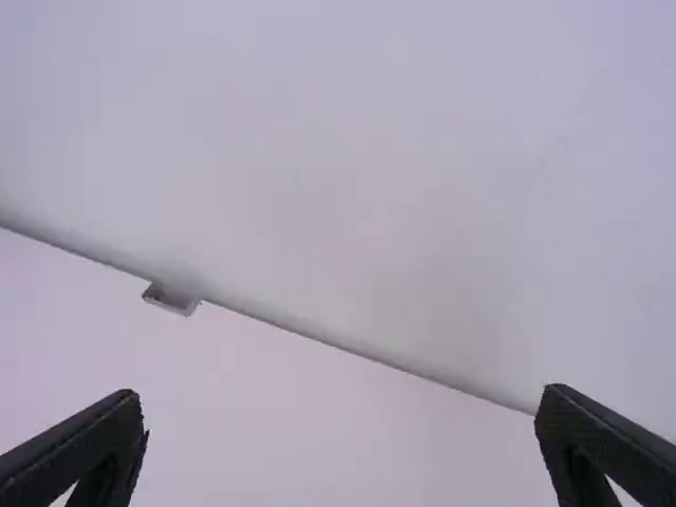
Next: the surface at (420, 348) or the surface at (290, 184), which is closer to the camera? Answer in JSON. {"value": "surface at (290, 184)"}
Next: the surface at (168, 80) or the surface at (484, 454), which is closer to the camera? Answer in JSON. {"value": "surface at (168, 80)"}
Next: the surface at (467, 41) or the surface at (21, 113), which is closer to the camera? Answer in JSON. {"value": "surface at (467, 41)"}
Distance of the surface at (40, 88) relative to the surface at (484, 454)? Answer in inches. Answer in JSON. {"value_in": 24.3}
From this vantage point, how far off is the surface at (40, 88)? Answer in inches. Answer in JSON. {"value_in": 16.7}
